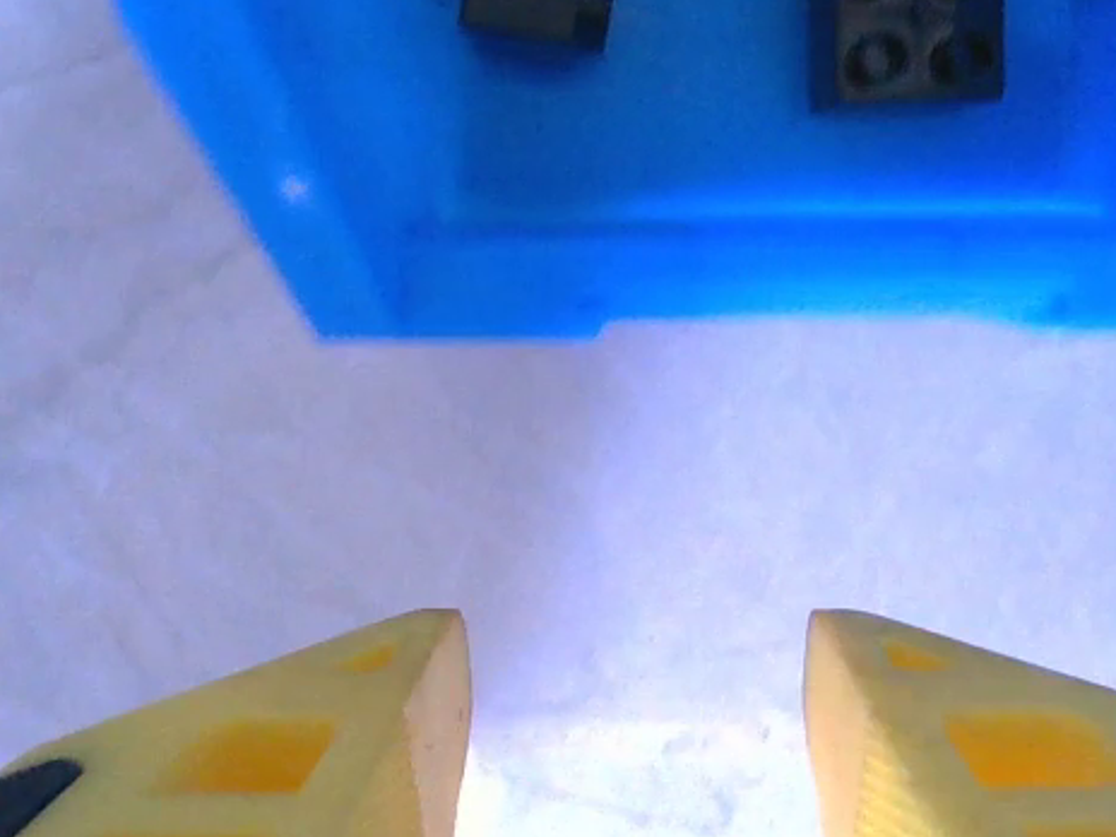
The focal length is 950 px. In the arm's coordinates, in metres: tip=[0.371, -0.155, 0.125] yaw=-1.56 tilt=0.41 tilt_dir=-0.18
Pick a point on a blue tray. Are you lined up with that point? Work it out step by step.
Blue tray: pixel (787, 272)
Spot straight below the gripper: (591, 445)
Offset right in the picture ≈ 0.026 m
Offset up in the picture ≈ 0.037 m
Picture right, in the arm's axes = (cos(yaw), sin(yaw)) = (cos(-1.56), sin(-1.56)) = (0.011, -1.000)
Picture up, in the arm's axes = (-sin(yaw), cos(yaw)) = (1.000, 0.011)
Move = offset right × picture right + offset up × picture up = 0.026 × (0.011, -1.000) + 0.037 × (1.000, 0.011) = (0.037, -0.026) m
Target = tip + move = (0.371, -0.155) + (0.037, -0.026) = (0.408, -0.181) m
Length of the move = √(0.037² + (-0.026)²) = 0.045 m
Lined up (within 0.02 m)? 0.045 ≥ 0.02, so no
